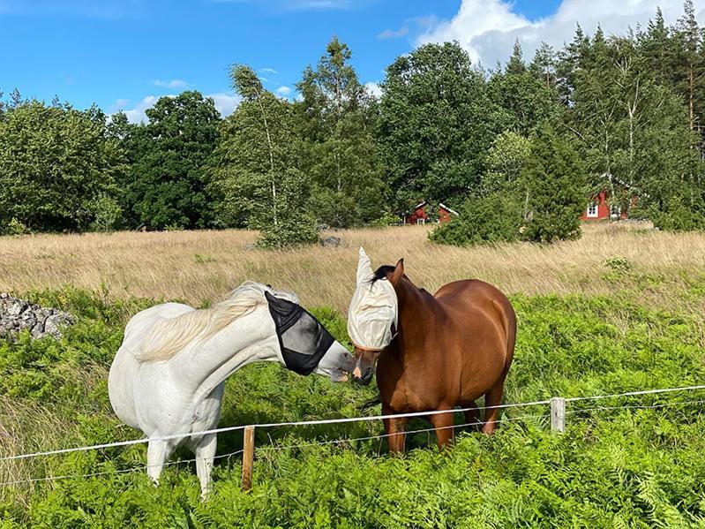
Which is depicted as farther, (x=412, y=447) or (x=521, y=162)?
(x=521, y=162)

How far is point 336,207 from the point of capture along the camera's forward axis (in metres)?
32.2

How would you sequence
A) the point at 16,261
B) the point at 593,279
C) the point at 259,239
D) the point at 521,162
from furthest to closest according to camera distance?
the point at 521,162 > the point at 259,239 > the point at 16,261 > the point at 593,279

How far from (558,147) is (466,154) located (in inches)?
1113

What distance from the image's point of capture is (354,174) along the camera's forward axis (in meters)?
32.9

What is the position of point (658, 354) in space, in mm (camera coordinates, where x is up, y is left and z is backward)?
(-990, -3369, -6133)

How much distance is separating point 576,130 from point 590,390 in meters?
36.2

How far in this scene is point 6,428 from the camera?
4695mm

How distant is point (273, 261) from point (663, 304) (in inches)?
351

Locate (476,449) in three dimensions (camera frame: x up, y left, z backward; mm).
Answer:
(-1308, -876, -3953)

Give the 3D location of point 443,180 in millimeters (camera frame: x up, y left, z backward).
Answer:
(6682, -7241, -44406)

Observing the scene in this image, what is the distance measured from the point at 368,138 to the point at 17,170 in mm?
20554

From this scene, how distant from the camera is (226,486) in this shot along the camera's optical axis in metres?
3.21

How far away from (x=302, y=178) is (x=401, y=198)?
2669 cm

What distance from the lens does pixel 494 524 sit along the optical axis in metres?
2.84

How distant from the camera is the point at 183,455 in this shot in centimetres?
417

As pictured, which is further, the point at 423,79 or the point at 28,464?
the point at 423,79

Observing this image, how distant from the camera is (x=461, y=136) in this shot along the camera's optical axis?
45.5 m

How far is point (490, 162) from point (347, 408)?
133 ft

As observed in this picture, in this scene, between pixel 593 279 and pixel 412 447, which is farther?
pixel 593 279

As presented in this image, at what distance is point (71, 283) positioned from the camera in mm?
10781

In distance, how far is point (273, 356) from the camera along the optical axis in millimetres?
3053

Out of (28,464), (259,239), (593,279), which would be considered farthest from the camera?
(259,239)
